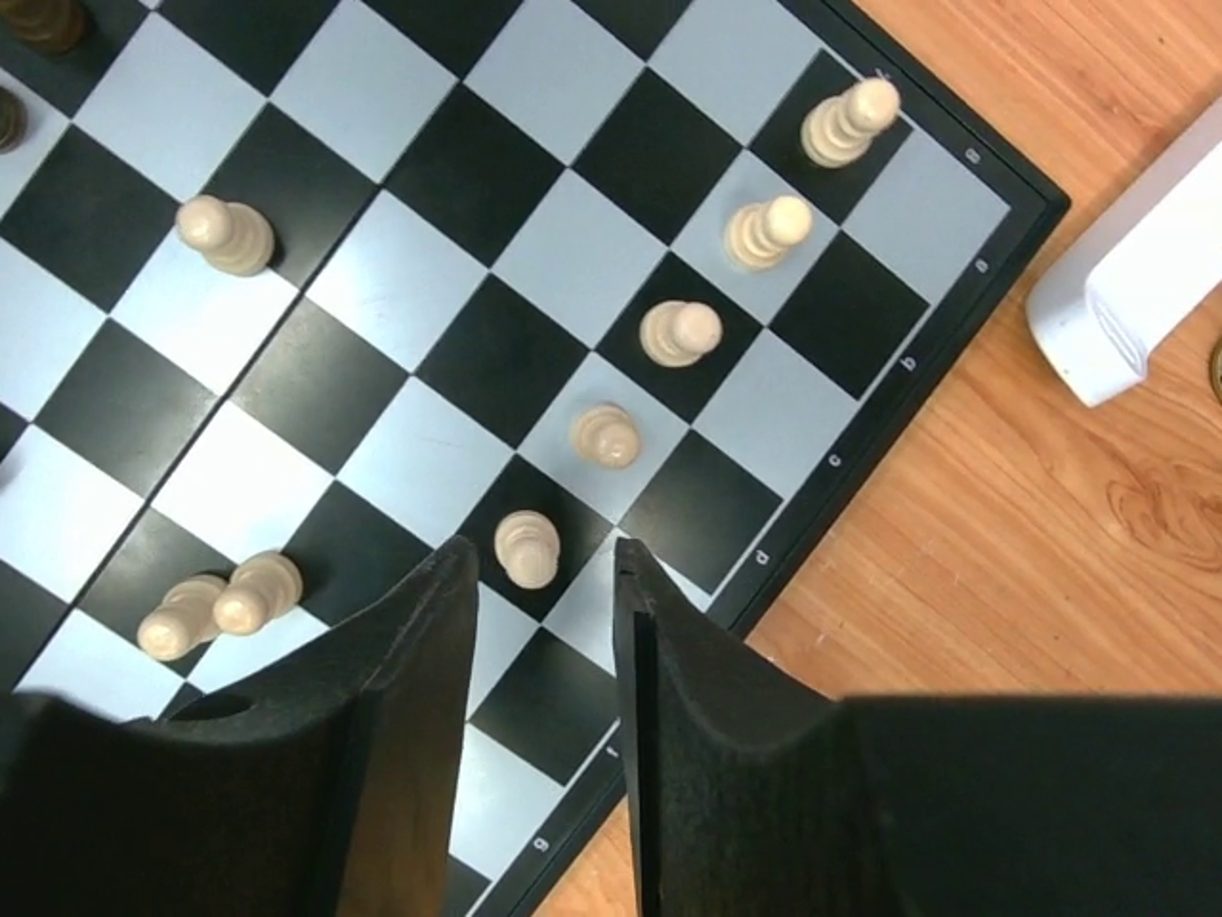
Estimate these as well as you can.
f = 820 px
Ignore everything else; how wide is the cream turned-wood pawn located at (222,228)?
Around 1.4 cm across.

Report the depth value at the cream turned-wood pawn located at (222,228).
Estimated at 16.8 cm.

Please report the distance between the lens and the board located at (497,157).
The depth is 19.7 cm.

